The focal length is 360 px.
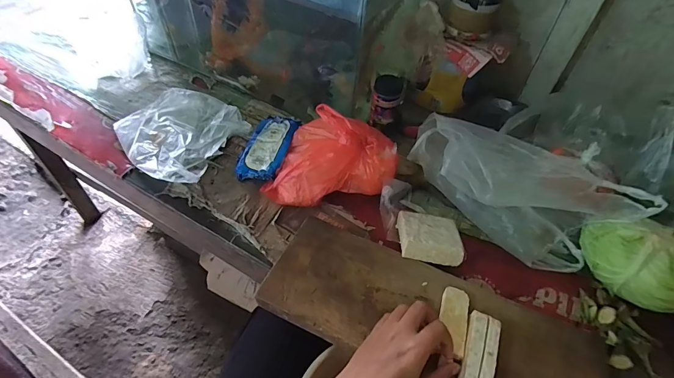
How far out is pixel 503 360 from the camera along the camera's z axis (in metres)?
0.424

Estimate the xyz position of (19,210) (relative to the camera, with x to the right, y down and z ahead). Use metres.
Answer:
(-1.245, 0.085, 1.392)

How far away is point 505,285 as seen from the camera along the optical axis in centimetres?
52.2

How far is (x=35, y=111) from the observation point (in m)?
0.709

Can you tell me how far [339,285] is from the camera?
473 mm

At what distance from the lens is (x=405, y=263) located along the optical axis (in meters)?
0.504

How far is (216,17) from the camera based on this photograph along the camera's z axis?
724 millimetres

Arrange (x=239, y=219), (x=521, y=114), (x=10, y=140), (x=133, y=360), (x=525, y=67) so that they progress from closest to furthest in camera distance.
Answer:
(x=239, y=219) < (x=521, y=114) < (x=525, y=67) < (x=133, y=360) < (x=10, y=140)

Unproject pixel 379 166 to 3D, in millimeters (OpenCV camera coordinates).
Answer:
(66, -35, 555)

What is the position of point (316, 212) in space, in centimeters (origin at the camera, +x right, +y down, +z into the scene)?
(-3.4, 3.9, 59.5)

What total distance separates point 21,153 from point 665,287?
2.109 m

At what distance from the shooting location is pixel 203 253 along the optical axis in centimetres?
101.0

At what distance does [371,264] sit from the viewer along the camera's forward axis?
498 millimetres

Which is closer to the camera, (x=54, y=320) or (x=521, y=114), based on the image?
(x=521, y=114)

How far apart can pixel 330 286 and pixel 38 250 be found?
1331 mm

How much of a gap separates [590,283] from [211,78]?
81.9cm

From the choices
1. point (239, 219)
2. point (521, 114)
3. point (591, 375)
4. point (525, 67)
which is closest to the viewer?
point (591, 375)

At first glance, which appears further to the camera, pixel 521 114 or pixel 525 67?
pixel 525 67

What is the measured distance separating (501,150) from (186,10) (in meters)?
0.730

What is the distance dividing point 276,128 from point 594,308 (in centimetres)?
56.8

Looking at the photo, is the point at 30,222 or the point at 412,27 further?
the point at 30,222

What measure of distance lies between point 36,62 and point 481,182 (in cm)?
98.5

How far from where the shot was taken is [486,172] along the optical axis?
51.7 cm
